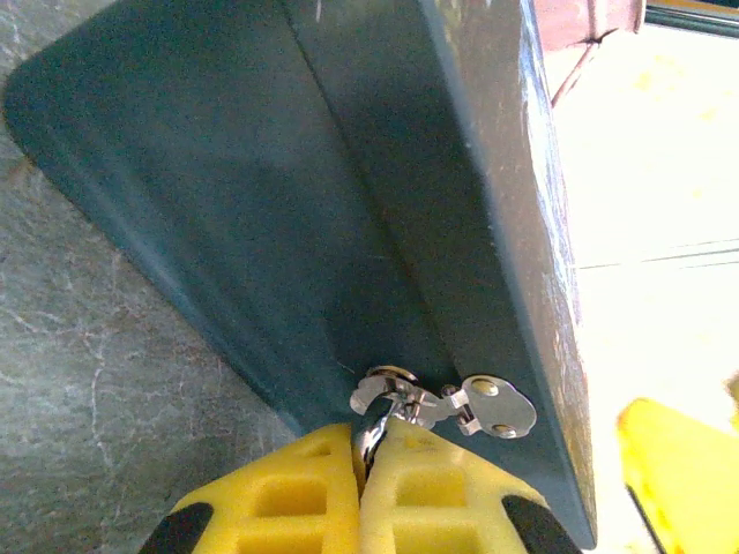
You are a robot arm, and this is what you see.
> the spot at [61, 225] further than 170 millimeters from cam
Nope
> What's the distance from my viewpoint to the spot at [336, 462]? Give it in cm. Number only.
7.4
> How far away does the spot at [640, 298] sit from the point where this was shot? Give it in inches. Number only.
28.5
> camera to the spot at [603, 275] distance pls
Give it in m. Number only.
0.754
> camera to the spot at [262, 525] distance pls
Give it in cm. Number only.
5.9
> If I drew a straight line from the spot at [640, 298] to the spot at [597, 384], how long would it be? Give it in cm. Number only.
15.9
